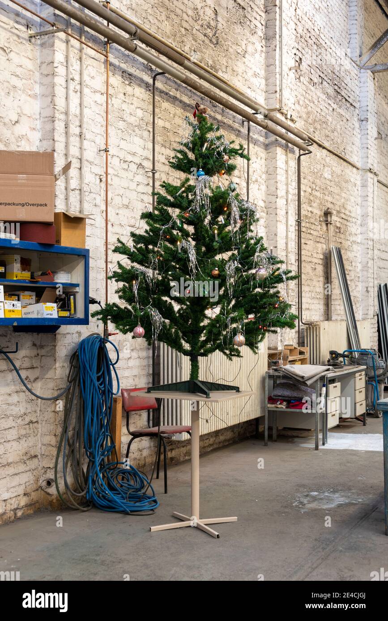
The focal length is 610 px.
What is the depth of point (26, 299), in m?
3.87
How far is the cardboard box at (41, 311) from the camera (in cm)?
386.1
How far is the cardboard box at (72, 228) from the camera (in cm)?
413.7
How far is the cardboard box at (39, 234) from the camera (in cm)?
379.5
